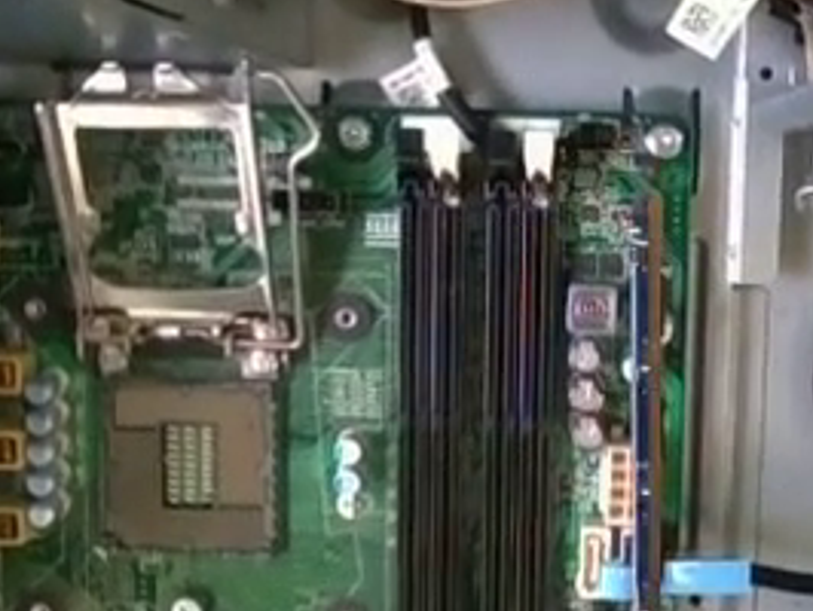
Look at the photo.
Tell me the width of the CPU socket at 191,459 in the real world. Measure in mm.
41
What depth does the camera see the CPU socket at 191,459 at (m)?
0.290
